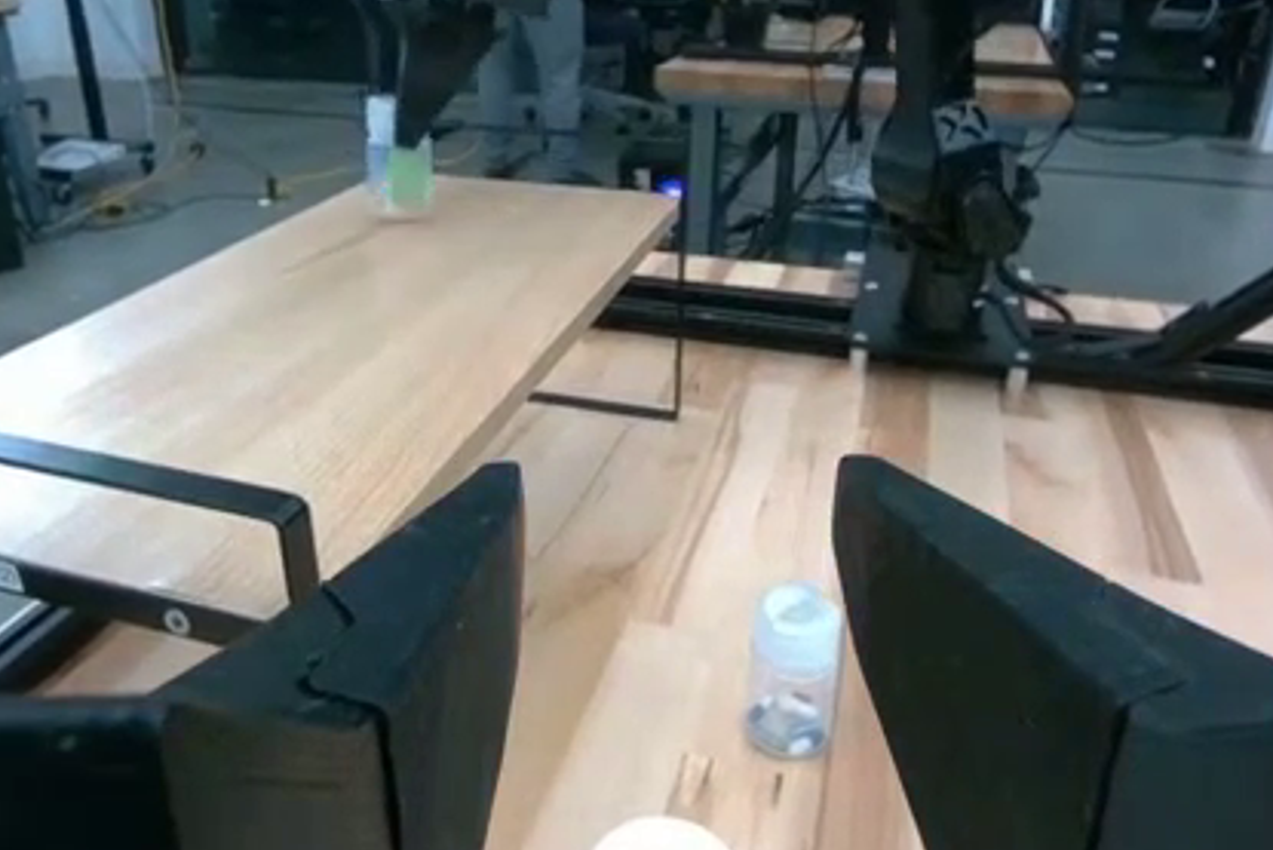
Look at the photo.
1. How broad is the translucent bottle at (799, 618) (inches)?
1.2 inches
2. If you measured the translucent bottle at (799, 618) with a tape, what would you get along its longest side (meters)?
0.070 meters
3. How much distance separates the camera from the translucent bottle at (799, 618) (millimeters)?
370 millimeters
